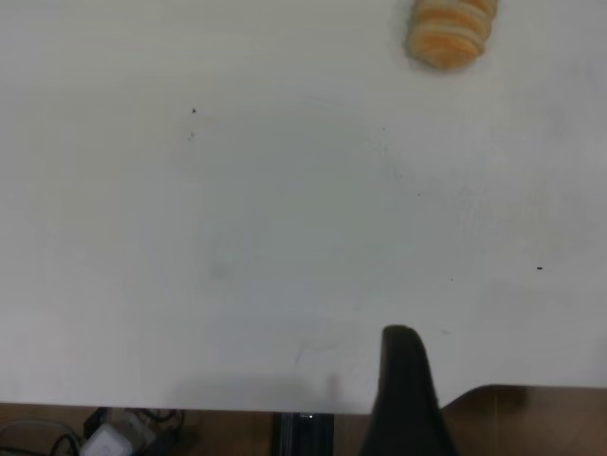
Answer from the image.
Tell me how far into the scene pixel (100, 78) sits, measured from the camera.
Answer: 47.6 cm
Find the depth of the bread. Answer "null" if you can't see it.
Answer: 45.9 cm
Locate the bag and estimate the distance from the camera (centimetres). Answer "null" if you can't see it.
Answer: null
